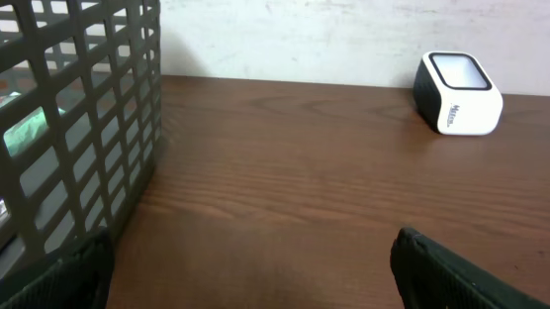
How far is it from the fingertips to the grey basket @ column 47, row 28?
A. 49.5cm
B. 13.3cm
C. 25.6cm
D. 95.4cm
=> B. 13.3cm
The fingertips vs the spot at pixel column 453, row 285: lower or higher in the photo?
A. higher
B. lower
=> A. higher
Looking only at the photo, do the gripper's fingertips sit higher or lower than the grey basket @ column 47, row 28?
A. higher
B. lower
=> B. lower
